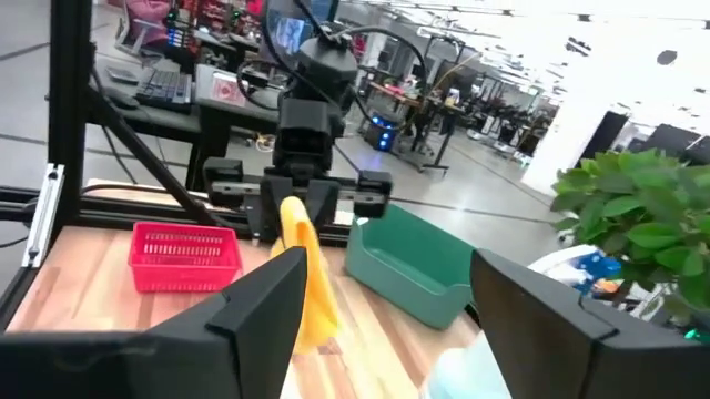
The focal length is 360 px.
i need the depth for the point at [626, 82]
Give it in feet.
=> About 13.3 ft
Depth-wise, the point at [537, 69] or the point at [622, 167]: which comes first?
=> The point at [622, 167]
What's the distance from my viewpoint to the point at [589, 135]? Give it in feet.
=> About 14.4 ft
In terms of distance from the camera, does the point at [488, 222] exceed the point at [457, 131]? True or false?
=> False
